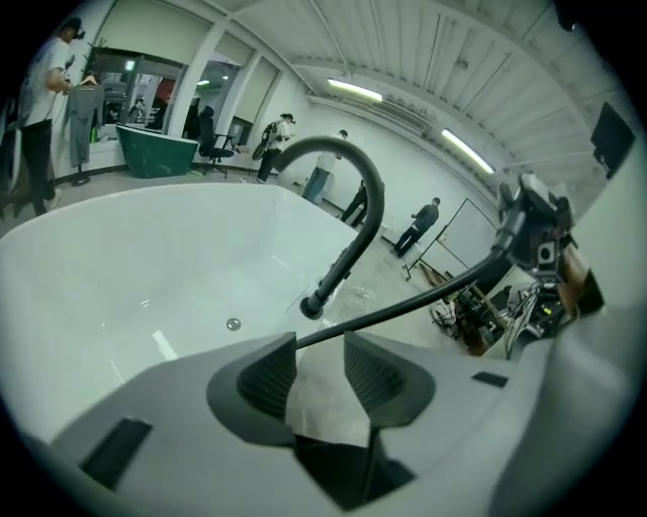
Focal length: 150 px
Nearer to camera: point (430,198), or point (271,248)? point (271,248)
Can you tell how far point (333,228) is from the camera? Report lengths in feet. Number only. 3.0
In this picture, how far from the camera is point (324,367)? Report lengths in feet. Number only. 2.4
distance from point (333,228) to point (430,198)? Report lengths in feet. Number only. 10.7
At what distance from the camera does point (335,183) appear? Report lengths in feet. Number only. 11.6
